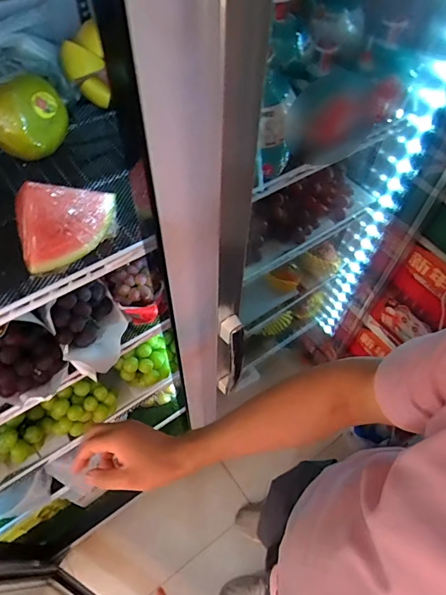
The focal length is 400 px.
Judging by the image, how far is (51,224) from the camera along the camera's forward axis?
0.48 m

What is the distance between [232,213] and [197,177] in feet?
0.20

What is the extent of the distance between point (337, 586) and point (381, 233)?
81.5cm

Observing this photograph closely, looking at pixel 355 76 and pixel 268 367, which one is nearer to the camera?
pixel 355 76

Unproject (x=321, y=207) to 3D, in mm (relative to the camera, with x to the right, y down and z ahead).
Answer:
(200, -183, 812)

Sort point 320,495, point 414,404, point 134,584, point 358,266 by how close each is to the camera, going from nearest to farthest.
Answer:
point 414,404
point 320,495
point 358,266
point 134,584

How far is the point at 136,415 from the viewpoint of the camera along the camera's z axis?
110.9 cm

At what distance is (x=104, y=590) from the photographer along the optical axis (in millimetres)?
1272

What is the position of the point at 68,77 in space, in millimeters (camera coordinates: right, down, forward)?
(-264, -375, 679)

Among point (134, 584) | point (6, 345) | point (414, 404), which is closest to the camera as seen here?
point (414, 404)

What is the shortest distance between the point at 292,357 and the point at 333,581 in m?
1.31

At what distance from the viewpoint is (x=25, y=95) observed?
56.1cm

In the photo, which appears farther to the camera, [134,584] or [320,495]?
[134,584]

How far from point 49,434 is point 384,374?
0.70m

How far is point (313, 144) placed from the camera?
2.213ft

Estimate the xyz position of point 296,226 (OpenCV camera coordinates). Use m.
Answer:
(0.149, -0.145, 0.809)

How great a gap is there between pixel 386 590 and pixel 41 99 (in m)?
0.69

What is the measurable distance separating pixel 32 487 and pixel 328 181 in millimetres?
955

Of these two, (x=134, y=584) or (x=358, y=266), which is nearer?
(x=358, y=266)

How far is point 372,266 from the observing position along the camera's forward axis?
1106 mm

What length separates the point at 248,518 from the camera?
1.40m

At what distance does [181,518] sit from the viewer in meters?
1.41

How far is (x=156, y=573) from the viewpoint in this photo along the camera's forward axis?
134.2cm
